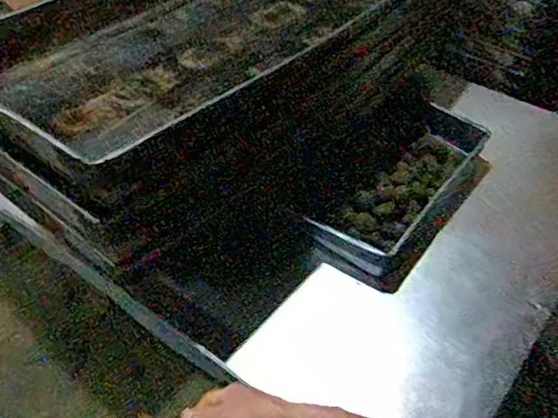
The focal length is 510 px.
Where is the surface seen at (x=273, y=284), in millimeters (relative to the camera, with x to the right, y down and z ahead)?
(-9, 122, 826)

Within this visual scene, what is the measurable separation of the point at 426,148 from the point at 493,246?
8.08 inches

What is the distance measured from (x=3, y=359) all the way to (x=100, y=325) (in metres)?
0.139

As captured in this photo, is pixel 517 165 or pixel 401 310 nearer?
pixel 401 310

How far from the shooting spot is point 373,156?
86.2 centimetres

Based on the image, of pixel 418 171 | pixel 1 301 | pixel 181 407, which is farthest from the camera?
pixel 418 171

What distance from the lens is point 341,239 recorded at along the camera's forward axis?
817 millimetres

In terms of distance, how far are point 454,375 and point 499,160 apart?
0.438 metres

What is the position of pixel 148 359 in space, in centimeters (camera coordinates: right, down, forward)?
(-17.8, 20.6, 70.1)

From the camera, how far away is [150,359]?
700 mm

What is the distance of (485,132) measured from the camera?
930mm

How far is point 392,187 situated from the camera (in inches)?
33.81

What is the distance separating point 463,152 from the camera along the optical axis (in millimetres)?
960

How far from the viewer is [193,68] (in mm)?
782

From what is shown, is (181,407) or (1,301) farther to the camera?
(1,301)

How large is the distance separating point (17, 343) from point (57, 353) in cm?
6.5

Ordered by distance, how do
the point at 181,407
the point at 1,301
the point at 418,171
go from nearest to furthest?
1. the point at 181,407
2. the point at 1,301
3. the point at 418,171

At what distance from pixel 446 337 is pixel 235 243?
0.349m

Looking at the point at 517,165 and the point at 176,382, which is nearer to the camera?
the point at 176,382

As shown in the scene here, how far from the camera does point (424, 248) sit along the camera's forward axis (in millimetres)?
831

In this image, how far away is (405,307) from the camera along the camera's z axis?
784 mm

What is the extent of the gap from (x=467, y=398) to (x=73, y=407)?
1.721 ft

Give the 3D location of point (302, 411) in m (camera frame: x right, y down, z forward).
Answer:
(0.024, 0.202, 0.508)
